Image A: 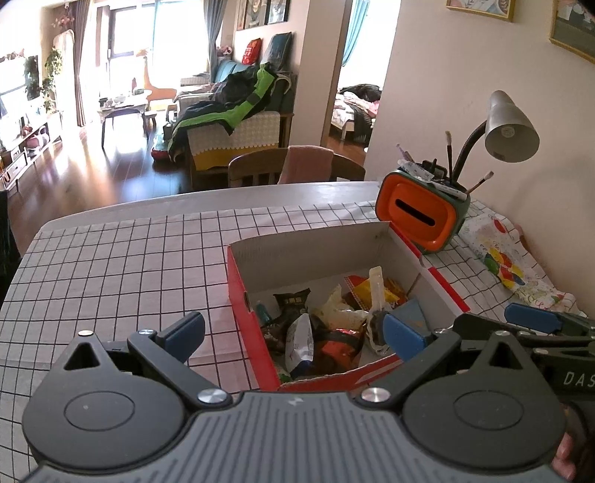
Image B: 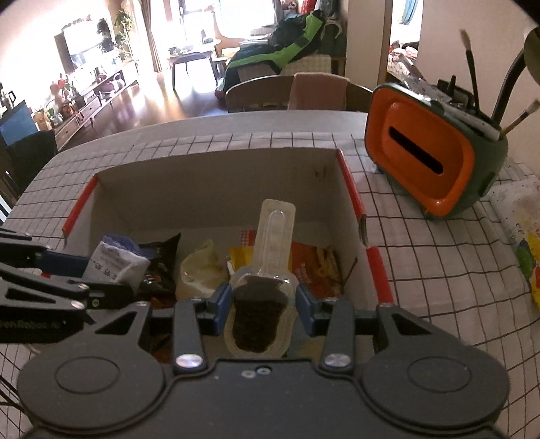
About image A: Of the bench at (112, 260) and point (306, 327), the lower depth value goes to point (306, 327).
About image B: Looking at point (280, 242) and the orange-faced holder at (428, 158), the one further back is the orange-faced holder at (428, 158).
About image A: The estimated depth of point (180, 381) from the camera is 6.3 cm.
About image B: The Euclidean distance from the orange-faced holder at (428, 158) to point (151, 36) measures 494.7 cm.
